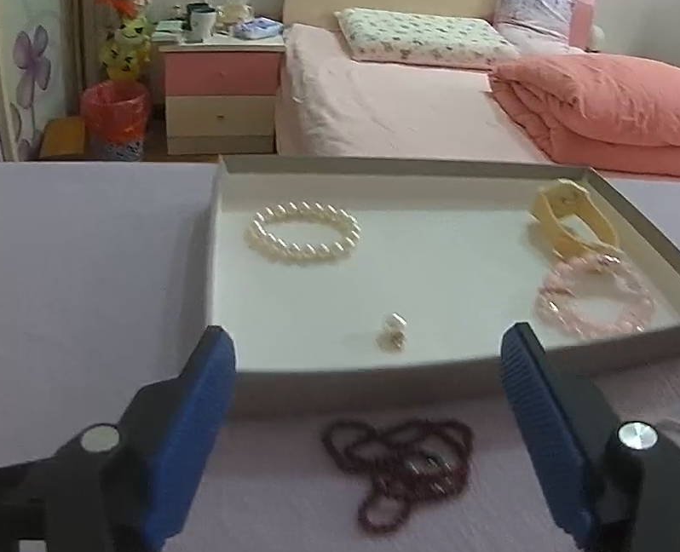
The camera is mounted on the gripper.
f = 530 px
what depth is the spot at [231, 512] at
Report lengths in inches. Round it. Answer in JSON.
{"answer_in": 8}

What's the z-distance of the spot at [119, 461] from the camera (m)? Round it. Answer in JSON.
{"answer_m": 0.07}

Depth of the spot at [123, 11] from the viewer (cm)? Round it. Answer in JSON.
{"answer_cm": 172}

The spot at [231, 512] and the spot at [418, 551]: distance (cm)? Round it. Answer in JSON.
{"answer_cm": 8}

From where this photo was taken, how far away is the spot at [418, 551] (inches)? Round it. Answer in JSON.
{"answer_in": 8}

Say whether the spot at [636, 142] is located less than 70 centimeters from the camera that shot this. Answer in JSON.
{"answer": false}

